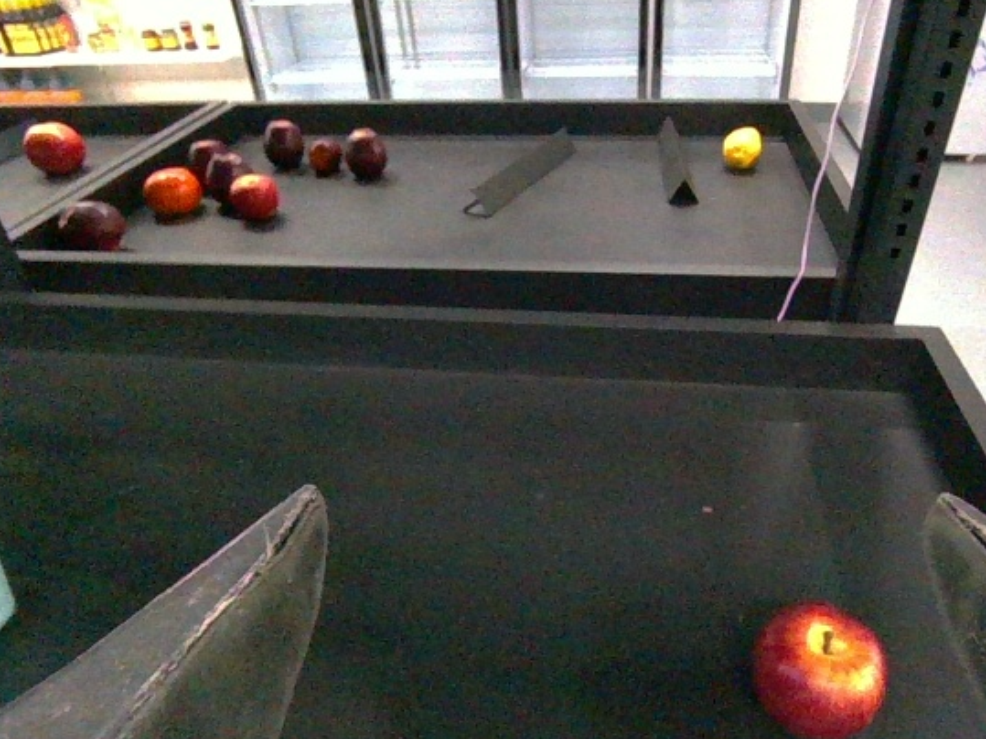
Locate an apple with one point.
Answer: [820, 674]
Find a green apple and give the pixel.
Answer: not in the image
